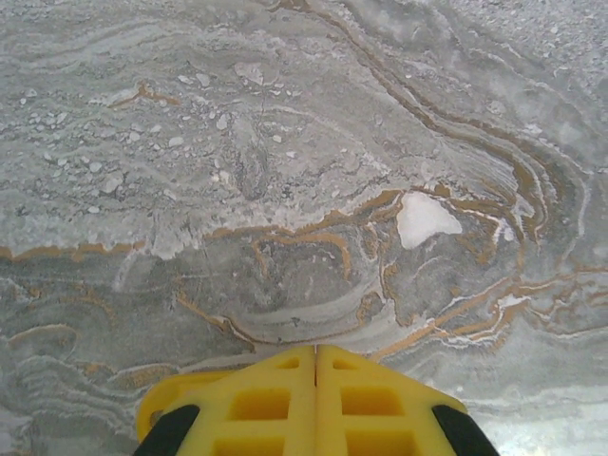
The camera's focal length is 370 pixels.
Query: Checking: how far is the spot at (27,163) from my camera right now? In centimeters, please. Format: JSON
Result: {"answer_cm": 10.8}
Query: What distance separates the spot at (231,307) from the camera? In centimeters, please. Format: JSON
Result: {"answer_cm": 10.6}
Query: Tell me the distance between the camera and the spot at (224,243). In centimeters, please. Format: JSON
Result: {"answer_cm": 11.0}
